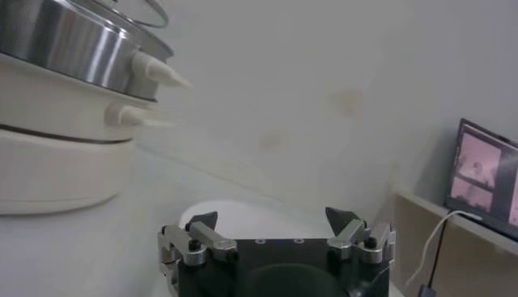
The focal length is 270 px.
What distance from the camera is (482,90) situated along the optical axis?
775mm

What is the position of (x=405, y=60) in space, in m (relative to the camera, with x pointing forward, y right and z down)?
(0.734, 0.402, -0.259)

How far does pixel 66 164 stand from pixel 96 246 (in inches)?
3.53

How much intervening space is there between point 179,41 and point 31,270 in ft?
1.92

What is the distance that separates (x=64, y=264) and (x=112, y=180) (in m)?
0.12

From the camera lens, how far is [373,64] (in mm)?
725

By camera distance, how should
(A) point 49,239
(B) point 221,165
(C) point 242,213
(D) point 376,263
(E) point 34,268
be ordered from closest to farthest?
(D) point 376,263 < (E) point 34,268 < (A) point 49,239 < (C) point 242,213 < (B) point 221,165

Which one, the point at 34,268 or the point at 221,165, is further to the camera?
the point at 221,165

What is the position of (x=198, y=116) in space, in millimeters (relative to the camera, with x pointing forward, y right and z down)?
(688, -161, -95)

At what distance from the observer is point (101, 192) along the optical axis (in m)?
0.33

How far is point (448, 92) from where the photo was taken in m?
0.76

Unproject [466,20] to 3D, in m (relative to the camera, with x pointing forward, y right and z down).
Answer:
(0.739, 0.578, -0.372)

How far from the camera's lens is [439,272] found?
55.0 cm

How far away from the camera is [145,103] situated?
0.32 metres

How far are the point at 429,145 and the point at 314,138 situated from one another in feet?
1.15

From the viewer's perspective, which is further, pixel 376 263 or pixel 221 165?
pixel 221 165

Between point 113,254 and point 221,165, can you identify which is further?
point 221,165

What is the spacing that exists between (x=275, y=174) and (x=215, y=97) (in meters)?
0.26

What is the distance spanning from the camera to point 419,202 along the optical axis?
0.69 m

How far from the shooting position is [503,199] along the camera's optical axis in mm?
737

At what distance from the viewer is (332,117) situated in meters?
0.73

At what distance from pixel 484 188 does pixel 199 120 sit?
2.616 feet

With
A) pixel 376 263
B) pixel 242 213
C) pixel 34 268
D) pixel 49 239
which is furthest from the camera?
pixel 242 213
